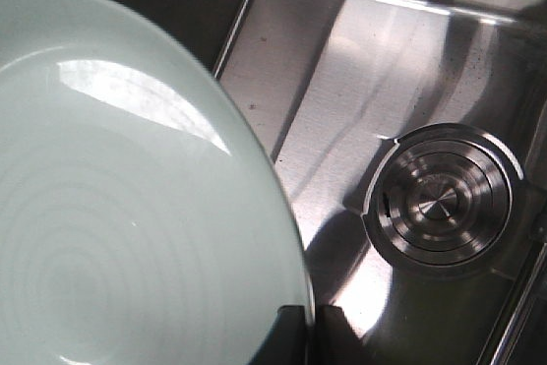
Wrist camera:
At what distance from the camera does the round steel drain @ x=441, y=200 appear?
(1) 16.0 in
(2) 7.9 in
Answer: (1)
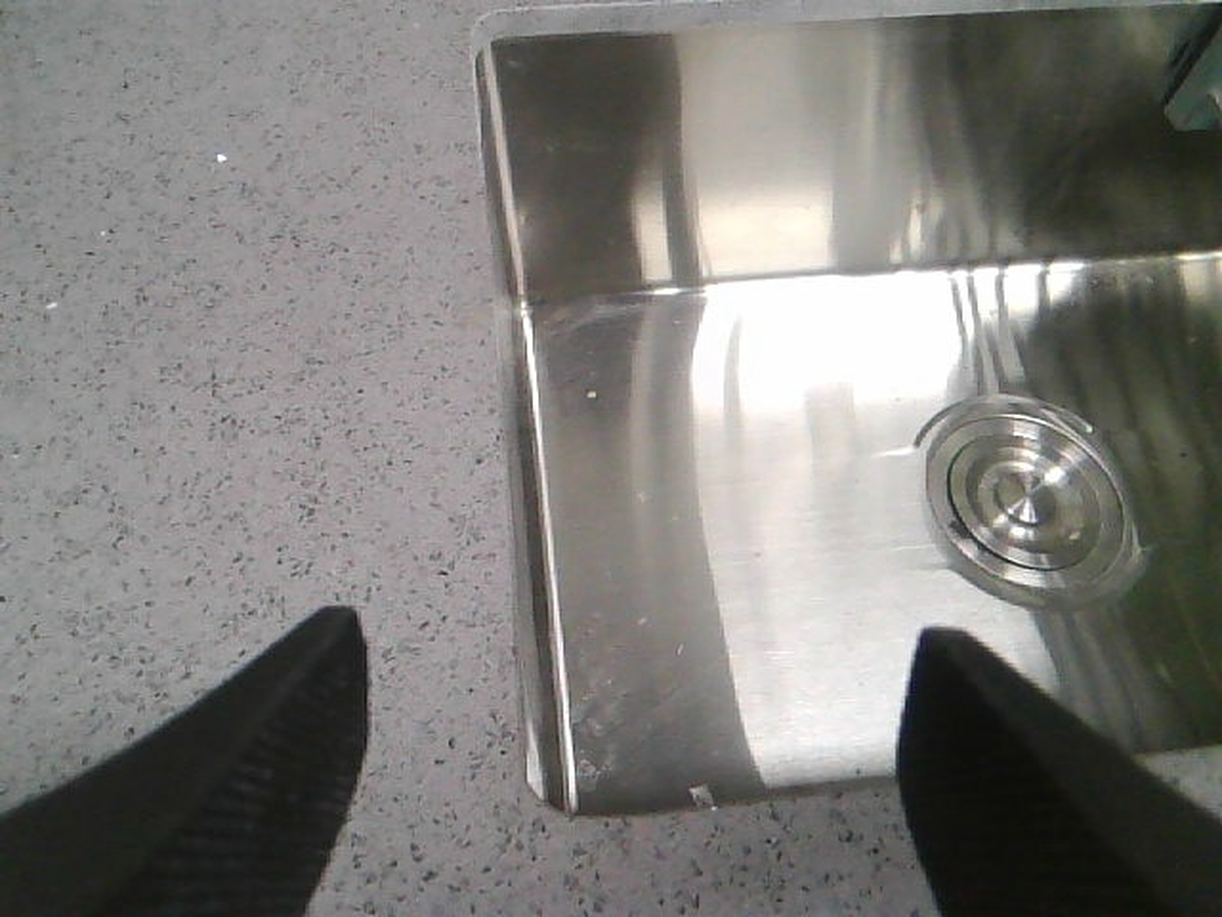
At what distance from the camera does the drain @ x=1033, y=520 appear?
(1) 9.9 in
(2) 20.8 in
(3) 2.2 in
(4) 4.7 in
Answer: (2)
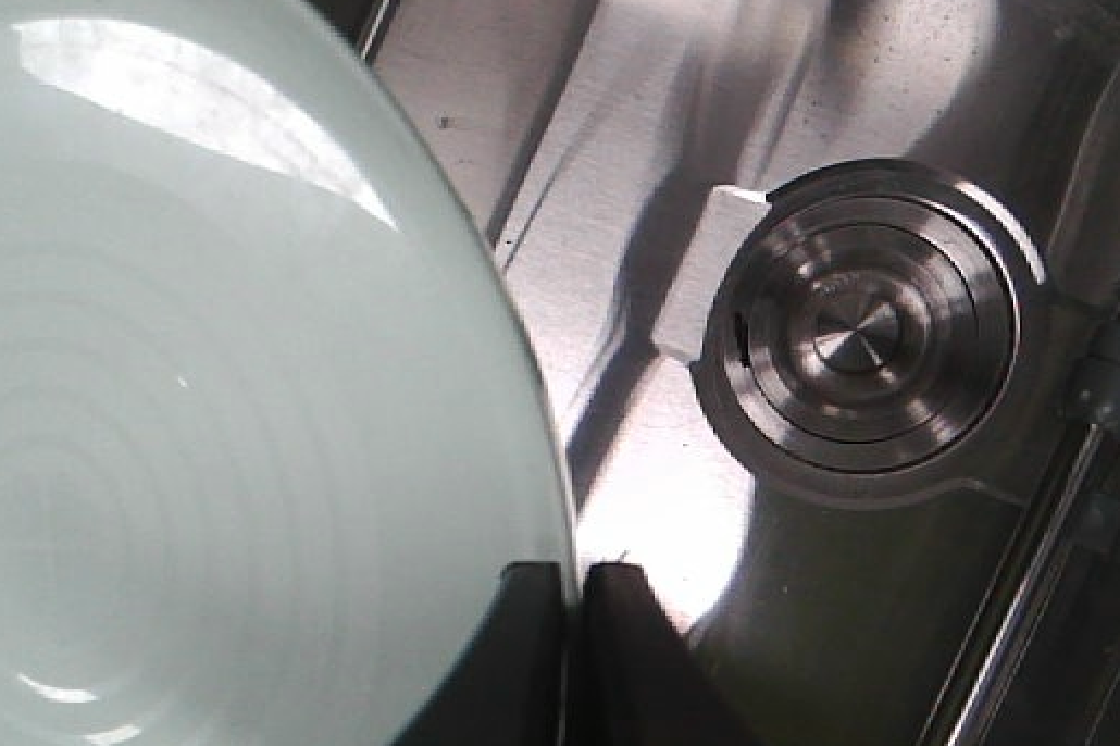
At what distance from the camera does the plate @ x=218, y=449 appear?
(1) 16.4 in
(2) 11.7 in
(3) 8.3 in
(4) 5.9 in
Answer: (4)
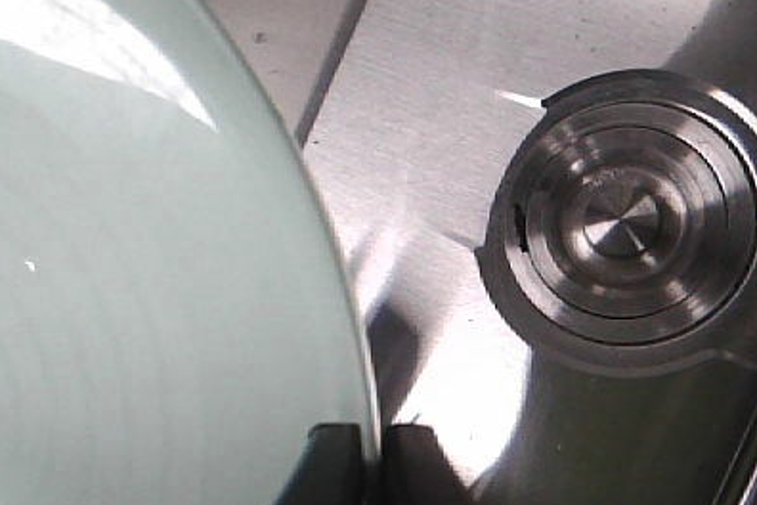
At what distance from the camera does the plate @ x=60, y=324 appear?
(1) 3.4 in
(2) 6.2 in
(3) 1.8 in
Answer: (2)
